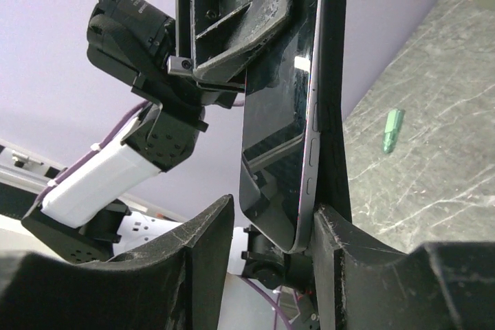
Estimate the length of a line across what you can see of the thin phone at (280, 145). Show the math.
Physical size ≈ 10.0 cm
Endpoints: (275, 244), (287, 26)
Size in pixels = √((287 − 275)² + (244 − 26)²) = 218 px
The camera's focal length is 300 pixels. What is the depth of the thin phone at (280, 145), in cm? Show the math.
Depth = focal length × physical size ÷ size in pixels = 300 × 10.0 ÷ 218 = 13.8 cm
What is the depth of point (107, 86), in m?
0.64
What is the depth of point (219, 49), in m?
0.17
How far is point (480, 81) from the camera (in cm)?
42.7
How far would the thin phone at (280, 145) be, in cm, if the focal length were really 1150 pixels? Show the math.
Depth = focal length × physical size ÷ size in pixels = 1150 × 10.0 ÷ 218 = 52.8 cm
